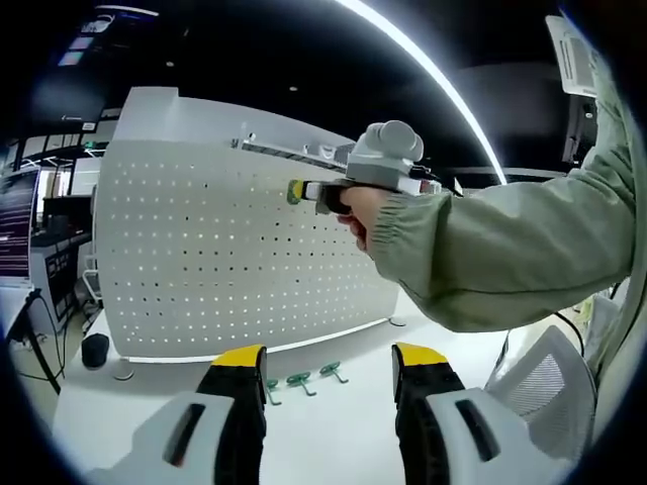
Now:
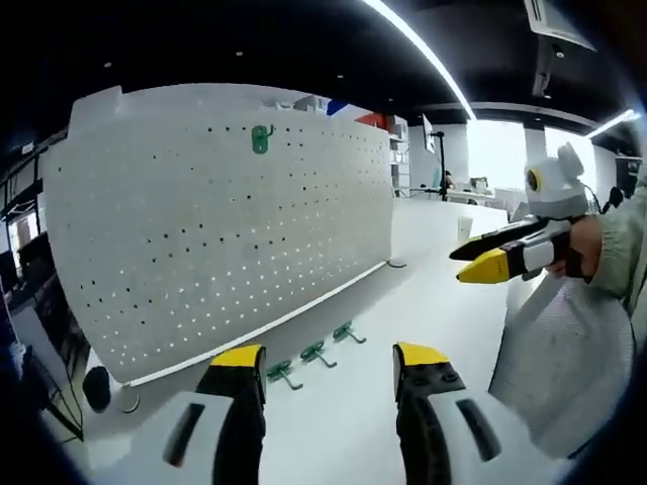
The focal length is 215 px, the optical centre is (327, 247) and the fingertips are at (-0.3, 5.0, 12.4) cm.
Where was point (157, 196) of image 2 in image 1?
[198, 218]
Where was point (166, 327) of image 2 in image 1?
[178, 325]
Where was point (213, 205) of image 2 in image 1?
[244, 239]
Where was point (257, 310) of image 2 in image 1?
[260, 334]
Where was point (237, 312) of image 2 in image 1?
[242, 331]
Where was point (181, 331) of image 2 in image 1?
[190, 332]
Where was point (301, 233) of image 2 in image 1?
[314, 279]
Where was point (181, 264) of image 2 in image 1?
[205, 278]
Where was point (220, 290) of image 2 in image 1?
[234, 309]
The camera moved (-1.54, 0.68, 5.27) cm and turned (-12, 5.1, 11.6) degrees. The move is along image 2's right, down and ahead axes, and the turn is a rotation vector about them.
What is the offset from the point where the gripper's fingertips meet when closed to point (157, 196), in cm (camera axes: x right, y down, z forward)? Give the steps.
Same point in image 1: (198, 218)
Lens distortion: too large to triangulate
Depth by eye ≈ 19.6 cm
Right of the camera ≈ -20.9 cm
Down from the camera ≈ -6.2 cm
Offset = (right, down, depth) − fingertips = (-20.9, -6.2, 19.6) − (-0.3, 5.0, 12.4) = (-20.6, -11.2, 7.2) cm
Between the fingers? no
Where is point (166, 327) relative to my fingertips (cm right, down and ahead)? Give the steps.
Same point in image 1: (178, 325)
Lens distortion: too large to triangulate
Depth by eye ≈ 22.5 cm
Right of the camera ≈ -22.9 cm
Down from the camera ≈ 11.5 cm
Offset = (right, down, depth) − fingertips = (-22.9, 11.5, 22.5) − (-0.3, 5.0, 12.4) = (-22.6, 6.5, 10.1) cm
Between the fingers? no
